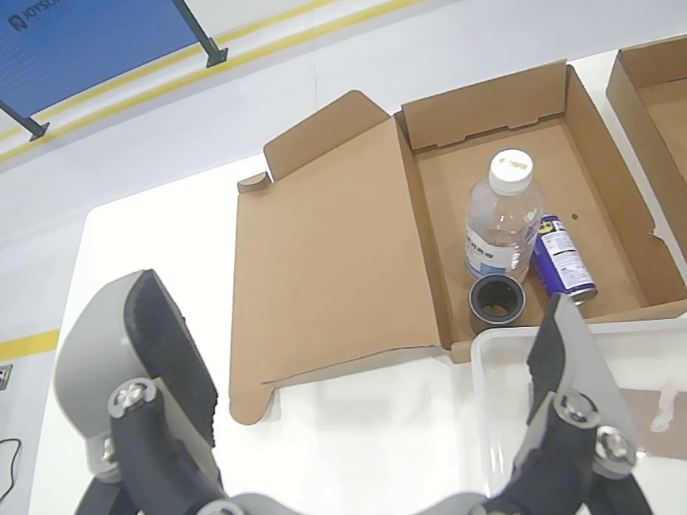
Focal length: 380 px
Query: What width must the gripper clear to close on the bottle in cm? Answer in a sentence.
Result: In reality, the bottle is 5.8 centimetres wide.
Query: Which is further into the scene, the blue can or the bottle? Answer in a sentence.
Result: Seen from the camera, of the blue can and the bottle the further one is the blue can.
Query: Estimate the true distance between the blue can at (561, 268) and the bottle at (504, 210). (Unit: cm) Answer in a sentence.
Result: As the crow flies, the blue can at (561, 268) to the bottle at (504, 210) is 12.2 centimetres.
